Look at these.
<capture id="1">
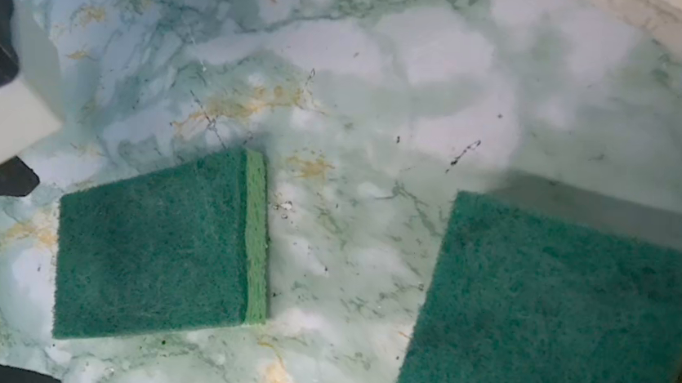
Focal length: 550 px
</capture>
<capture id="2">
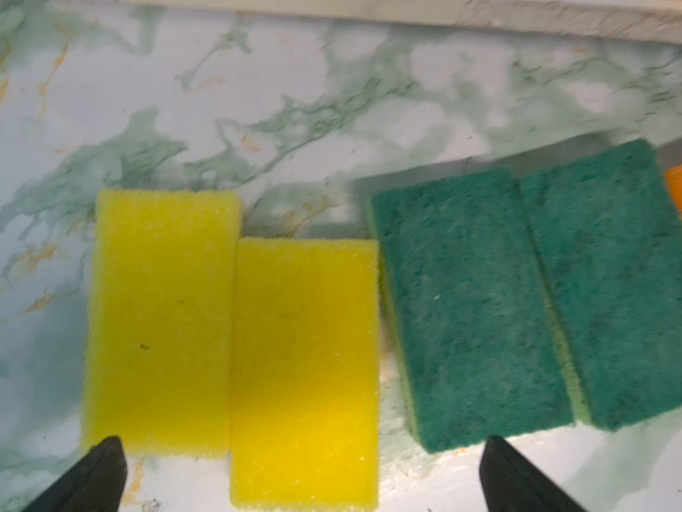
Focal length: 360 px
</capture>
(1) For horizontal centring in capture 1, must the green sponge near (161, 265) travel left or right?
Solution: Right.
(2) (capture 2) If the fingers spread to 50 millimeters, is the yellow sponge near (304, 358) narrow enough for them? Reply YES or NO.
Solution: NO.
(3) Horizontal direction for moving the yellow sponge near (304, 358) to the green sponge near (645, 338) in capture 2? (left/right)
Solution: Right.
